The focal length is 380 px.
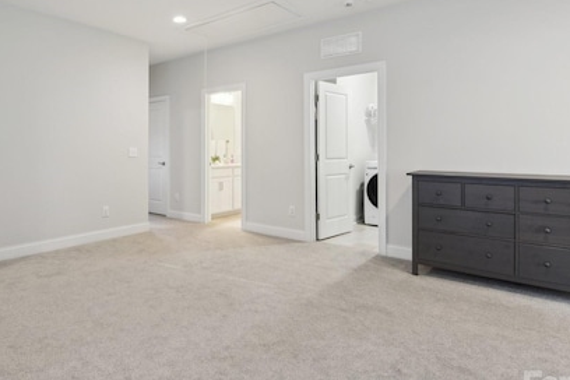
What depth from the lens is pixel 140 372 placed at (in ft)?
6.22

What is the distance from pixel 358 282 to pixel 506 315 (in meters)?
0.98

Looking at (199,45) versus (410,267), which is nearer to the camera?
(410,267)

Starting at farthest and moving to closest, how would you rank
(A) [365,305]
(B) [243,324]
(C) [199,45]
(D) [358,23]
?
(C) [199,45], (D) [358,23], (A) [365,305], (B) [243,324]

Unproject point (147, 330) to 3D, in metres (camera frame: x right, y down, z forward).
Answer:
(-0.85, 0.85, 2.32)

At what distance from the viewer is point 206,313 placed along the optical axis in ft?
8.57

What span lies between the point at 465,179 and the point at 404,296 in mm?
1100

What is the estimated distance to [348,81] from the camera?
6.11 meters

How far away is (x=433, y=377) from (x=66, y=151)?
393cm

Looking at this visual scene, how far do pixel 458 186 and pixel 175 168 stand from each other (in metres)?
4.17

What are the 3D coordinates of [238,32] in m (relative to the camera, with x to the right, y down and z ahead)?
(-0.60, -1.98, 4.64)

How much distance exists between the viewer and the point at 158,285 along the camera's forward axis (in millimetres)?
3076

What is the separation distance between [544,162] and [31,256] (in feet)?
15.8

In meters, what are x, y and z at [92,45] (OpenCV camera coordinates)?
(-2.30, -1.73, 4.15)

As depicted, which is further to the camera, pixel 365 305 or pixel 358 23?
pixel 358 23

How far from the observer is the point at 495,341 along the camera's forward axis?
2516mm

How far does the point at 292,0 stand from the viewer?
372 cm

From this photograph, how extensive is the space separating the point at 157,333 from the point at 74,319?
0.61m

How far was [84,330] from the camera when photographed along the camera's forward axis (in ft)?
7.42

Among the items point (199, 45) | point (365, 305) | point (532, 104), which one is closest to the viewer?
point (365, 305)

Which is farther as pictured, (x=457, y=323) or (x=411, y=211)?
(x=411, y=211)

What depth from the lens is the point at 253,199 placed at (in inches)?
205

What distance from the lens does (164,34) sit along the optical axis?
4518mm
